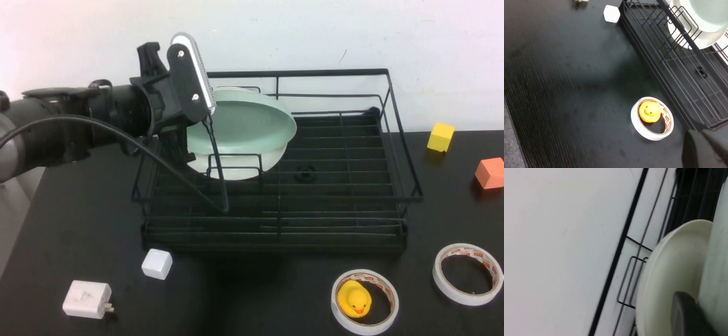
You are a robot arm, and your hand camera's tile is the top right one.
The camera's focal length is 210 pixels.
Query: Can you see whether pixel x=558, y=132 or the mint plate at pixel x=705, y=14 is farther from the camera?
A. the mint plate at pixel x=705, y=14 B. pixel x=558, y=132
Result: A
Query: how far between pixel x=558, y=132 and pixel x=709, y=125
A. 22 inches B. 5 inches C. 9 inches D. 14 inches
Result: D
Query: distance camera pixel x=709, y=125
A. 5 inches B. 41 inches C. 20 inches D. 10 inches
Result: C
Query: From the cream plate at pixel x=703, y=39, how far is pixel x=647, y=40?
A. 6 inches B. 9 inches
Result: A
